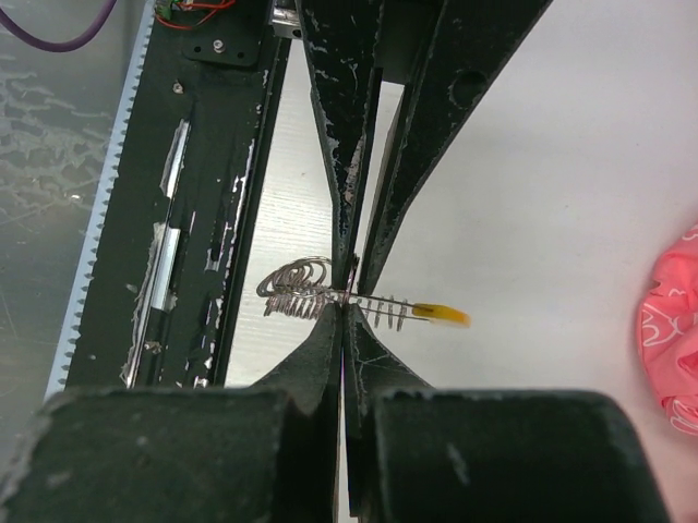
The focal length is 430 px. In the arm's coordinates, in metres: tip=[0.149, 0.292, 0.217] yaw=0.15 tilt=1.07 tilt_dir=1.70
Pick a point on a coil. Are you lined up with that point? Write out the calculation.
Coil: at (299, 295)
Going straight down, the gripper lands at: (337, 328)
Gap right in the picture ≈ -0.017 m
Gap up in the picture ≈ 0.007 m
Picture right, in the arm's axes = (cos(yaw), sin(yaw)) = (cos(0.15), sin(0.15)) = (0.989, 0.149)
Picture up, in the arm's axes = (-sin(yaw), cos(yaw)) = (-0.149, 0.989)
Move = gap right × picture right + gap up × picture up = -0.017 × (0.989, 0.149) + 0.007 × (-0.149, 0.989) = (-0.018, 0.004) m
New position = tip + move = (0.149, 0.292) + (-0.018, 0.004) = (0.131, 0.296) m
Length of the move = √((-0.018)² + 0.004²) = 0.018 m
Lined up (within 0.02 m)? 0.018 < 0.02, so yes
